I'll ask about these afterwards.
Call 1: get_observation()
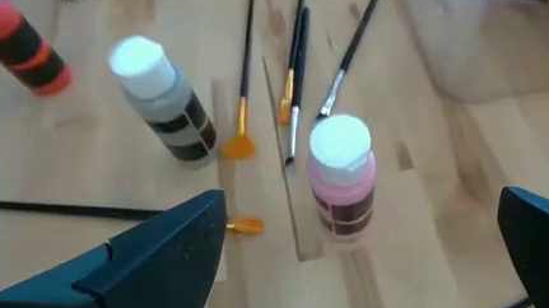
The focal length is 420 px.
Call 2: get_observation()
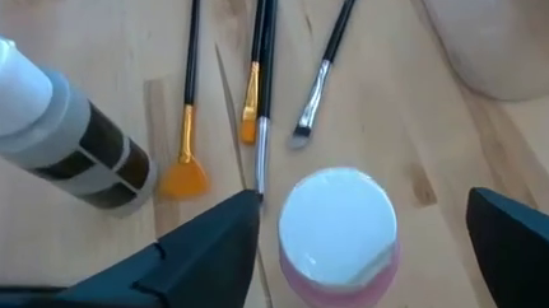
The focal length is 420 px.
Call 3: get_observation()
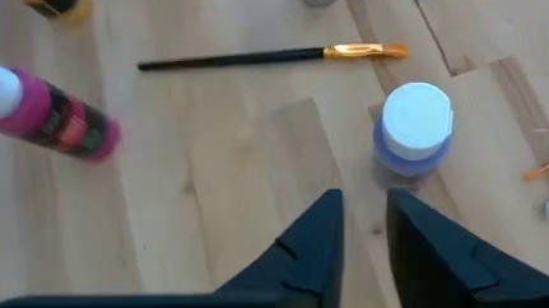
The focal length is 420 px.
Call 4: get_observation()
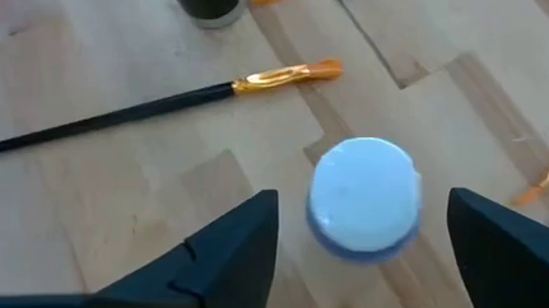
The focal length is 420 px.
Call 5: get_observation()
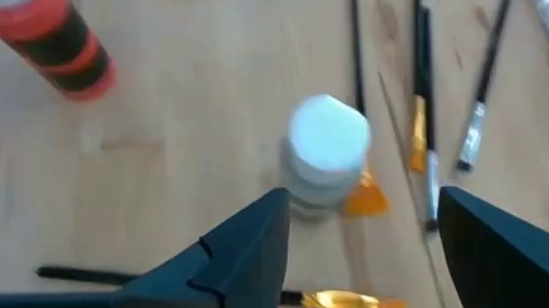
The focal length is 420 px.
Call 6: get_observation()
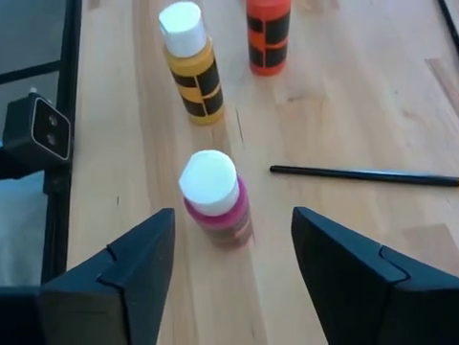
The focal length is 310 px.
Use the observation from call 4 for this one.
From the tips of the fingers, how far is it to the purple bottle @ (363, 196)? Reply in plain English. approx 1.6 centimeters
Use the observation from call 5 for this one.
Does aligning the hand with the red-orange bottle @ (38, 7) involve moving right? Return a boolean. false
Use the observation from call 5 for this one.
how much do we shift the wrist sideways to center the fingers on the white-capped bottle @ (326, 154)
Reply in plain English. Just about 1.3 centimeters left.
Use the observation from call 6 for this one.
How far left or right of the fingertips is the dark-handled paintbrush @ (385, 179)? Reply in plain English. My estimate is 11.5 centimeters right.
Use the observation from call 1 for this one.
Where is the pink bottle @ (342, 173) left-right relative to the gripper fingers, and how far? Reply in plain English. Around 0.7 centimeters left.
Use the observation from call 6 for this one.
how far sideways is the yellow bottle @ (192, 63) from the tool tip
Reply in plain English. Probably 2.3 centimeters left.
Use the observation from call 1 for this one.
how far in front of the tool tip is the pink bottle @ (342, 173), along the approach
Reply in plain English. Around 6.6 centimeters forward.
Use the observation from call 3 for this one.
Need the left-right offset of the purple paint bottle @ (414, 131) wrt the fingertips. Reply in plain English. Just about 1.9 centimeters right.
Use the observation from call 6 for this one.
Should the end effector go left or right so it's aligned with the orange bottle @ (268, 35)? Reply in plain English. Right, no doubt.
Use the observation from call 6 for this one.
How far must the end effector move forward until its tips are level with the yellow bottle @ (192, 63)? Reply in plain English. Roughly 11.9 centimeters ahead of the tips.
